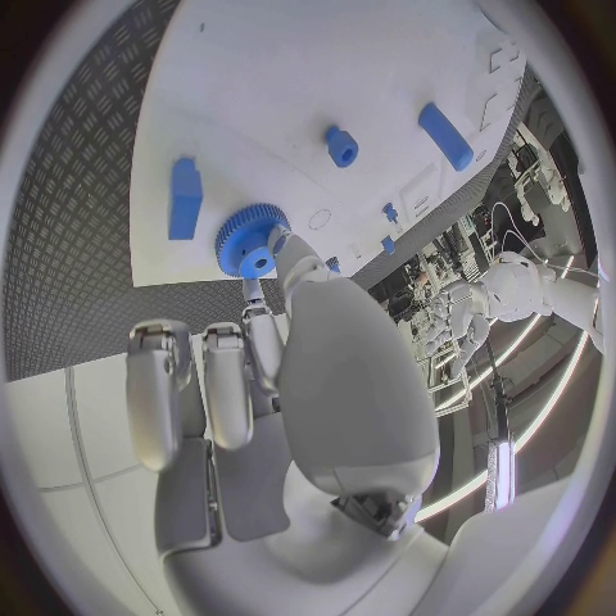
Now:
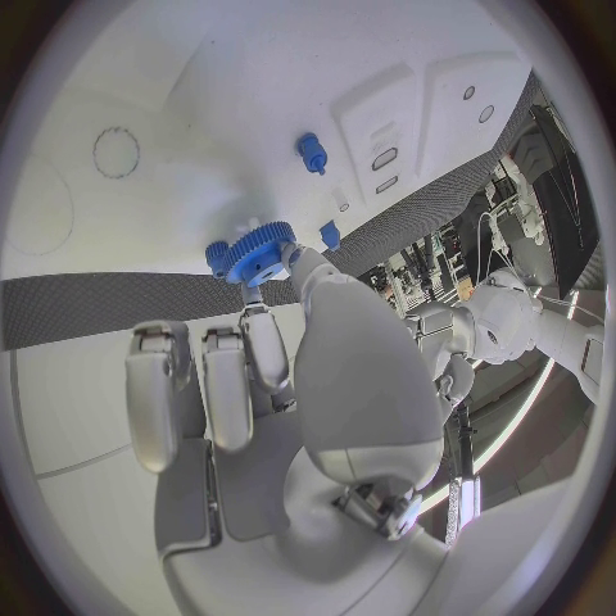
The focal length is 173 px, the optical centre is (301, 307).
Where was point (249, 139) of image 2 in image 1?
[367, 210]
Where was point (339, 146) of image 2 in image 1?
[400, 203]
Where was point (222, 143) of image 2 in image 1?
[357, 213]
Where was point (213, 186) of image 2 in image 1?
[345, 230]
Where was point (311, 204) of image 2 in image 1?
[381, 230]
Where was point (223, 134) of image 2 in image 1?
[359, 210]
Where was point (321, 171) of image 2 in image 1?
[395, 222]
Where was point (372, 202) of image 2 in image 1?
[413, 220]
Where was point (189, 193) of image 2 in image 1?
[335, 234]
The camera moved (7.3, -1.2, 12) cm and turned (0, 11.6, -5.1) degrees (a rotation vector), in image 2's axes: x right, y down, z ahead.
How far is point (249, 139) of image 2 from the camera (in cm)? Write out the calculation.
Same point in image 1: (367, 210)
Lens distortion: too large to triangulate
Depth by eye ~ 7.3 cm
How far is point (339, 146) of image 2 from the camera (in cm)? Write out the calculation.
Same point in image 1: (400, 203)
Lens distortion: too large to triangulate
Depth by eye ~ 9.8 cm
